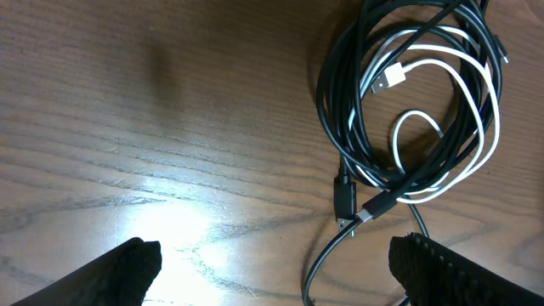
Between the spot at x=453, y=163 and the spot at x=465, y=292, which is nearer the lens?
the spot at x=465, y=292
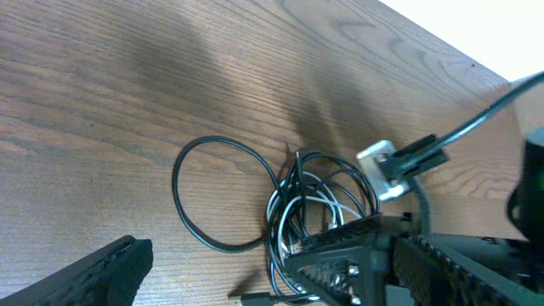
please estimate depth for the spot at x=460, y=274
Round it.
about 7 cm
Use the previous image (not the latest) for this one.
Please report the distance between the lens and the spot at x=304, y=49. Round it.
about 18 cm
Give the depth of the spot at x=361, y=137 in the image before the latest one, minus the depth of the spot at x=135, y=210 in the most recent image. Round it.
-5 cm
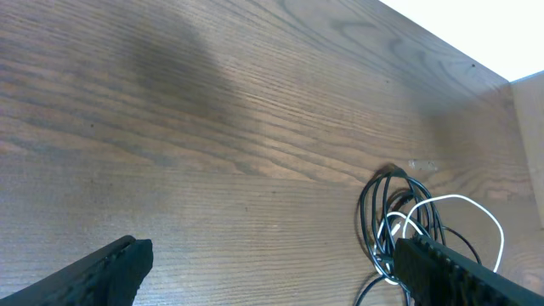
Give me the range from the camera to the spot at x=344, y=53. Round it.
about 42 cm
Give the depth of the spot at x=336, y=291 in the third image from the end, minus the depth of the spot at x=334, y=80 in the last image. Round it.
-17 cm
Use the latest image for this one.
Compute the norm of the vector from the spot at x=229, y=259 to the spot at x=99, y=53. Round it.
about 22 cm
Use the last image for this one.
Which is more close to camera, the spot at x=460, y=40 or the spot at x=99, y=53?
the spot at x=99, y=53
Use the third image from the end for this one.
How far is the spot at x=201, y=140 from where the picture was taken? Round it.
about 17 cm
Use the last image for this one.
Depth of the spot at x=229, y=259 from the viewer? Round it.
about 27 cm
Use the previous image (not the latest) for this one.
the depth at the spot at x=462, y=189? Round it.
about 53 cm
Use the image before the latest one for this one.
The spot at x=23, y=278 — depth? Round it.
about 19 cm
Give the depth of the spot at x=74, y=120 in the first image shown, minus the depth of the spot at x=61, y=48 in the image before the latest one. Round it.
-8 cm
